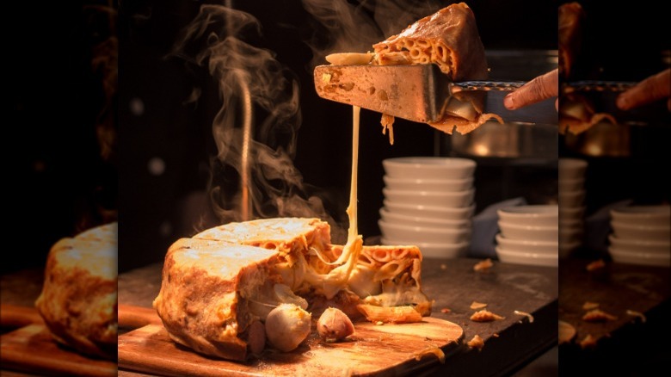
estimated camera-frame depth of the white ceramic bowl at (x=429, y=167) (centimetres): 182
